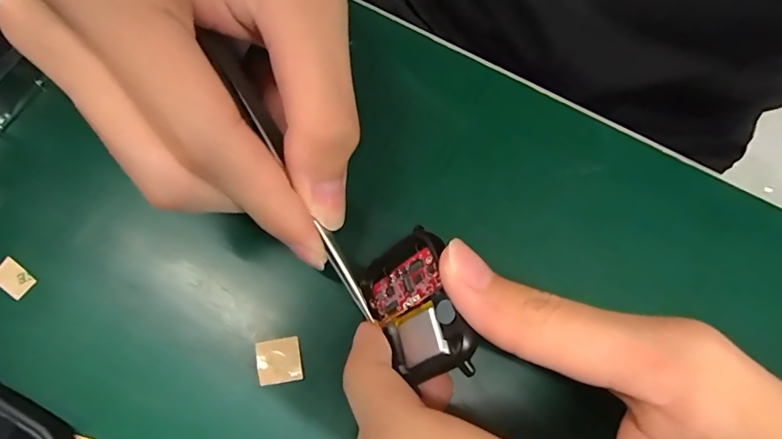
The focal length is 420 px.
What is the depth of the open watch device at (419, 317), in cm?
13.4
